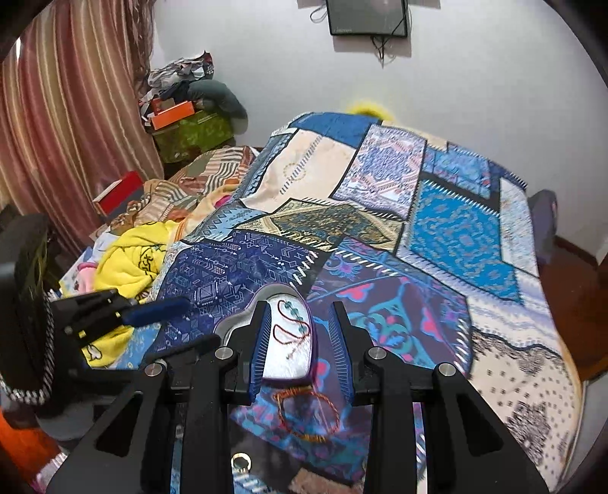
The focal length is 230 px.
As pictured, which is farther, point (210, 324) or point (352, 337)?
point (210, 324)

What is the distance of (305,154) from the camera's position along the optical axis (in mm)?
546

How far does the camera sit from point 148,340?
243 mm

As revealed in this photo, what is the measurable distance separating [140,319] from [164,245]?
0.375 metres

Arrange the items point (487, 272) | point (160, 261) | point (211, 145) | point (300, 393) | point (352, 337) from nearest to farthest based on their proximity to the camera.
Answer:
point (352, 337)
point (300, 393)
point (487, 272)
point (160, 261)
point (211, 145)

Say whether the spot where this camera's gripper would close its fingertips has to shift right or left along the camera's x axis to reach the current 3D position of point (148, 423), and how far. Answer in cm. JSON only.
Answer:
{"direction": "left", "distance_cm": 4.2}

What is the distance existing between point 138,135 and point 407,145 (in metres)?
1.755

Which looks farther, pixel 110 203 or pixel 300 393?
pixel 110 203

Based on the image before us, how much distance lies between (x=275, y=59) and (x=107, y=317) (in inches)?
60.82

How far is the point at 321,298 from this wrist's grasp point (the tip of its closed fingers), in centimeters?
11.9

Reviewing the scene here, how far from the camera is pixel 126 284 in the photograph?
1.317 feet

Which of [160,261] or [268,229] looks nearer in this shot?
[268,229]

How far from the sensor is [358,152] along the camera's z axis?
55.1 centimetres

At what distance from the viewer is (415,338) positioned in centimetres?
20.3

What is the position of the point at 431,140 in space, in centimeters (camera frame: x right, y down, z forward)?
(38.7, -31.8, 53.6)

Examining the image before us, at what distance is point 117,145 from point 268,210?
5.348 feet

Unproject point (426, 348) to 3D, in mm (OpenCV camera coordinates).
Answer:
(130, 97, 193)

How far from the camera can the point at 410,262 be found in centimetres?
29.7

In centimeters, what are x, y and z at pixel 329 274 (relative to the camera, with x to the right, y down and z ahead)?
(3.7, 2.6, 25.9)

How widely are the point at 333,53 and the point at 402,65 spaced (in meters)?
0.383

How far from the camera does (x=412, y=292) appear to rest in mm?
239

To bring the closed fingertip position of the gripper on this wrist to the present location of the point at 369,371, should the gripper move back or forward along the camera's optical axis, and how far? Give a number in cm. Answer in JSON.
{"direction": "back", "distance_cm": 5.6}

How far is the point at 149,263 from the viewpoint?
1.442 ft

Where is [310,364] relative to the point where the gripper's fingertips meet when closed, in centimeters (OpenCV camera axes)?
(1.1, 5.9, 5.3)

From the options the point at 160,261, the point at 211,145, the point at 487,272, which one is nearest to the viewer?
the point at 487,272

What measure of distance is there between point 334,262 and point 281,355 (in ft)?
0.407

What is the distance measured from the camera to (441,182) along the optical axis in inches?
18.08
